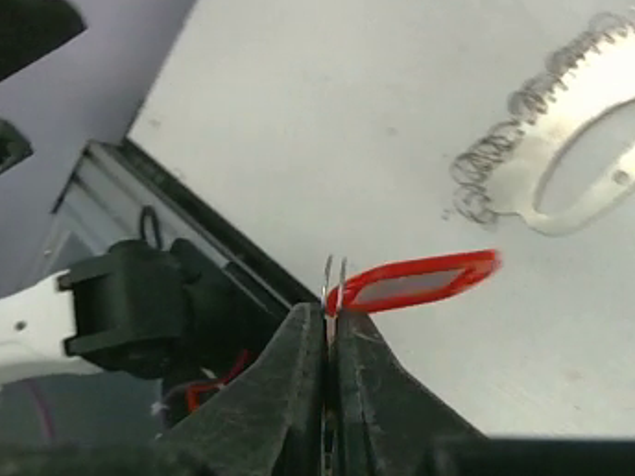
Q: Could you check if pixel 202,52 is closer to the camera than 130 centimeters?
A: Yes.
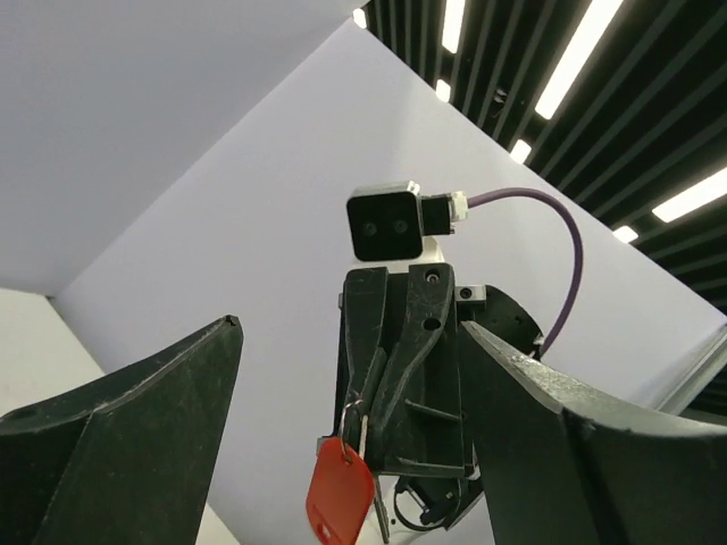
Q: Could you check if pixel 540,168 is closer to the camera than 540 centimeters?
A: Yes.
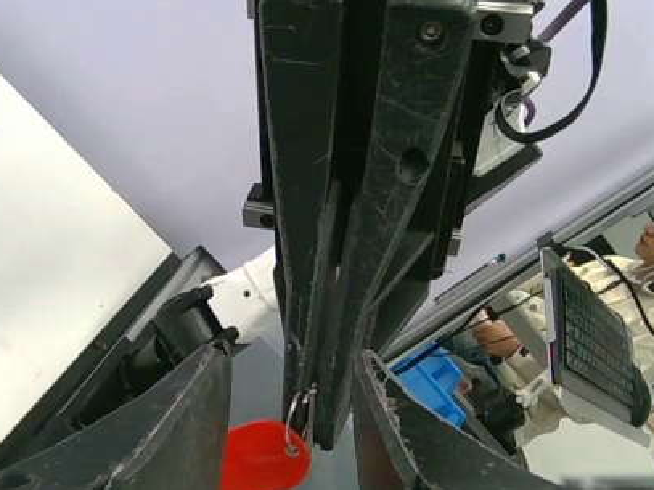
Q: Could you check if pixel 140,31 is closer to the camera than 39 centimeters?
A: No.
